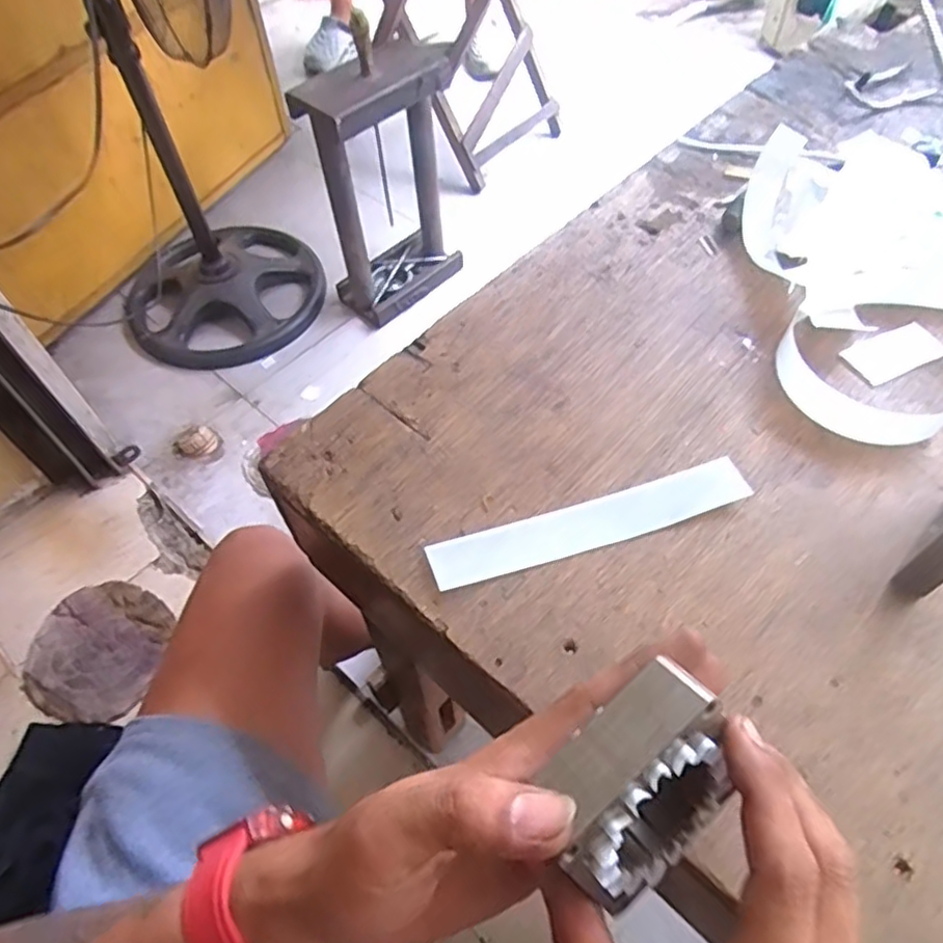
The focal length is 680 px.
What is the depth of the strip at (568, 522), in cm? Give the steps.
Edges: (431, 572), (744, 478)
Real size ≈ 19.5 cm
Size in pixels = √((744 − 431)² + (572 − 478)²) = 327 px
Depth = focal length × real size ÷ size in pixels = 680 × 19.5 ÷ 327 = 40.6 cm
